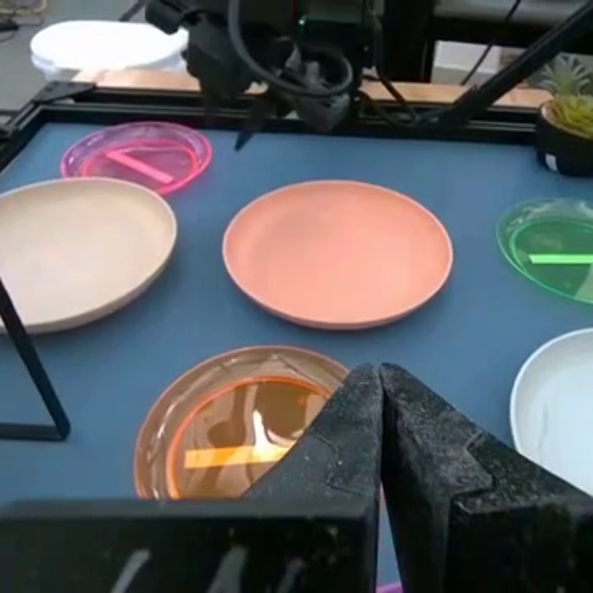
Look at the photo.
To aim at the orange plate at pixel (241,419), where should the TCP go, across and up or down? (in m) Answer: left: 0.072 m; down: 0.139 m
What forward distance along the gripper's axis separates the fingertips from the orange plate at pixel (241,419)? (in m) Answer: 0.211 m
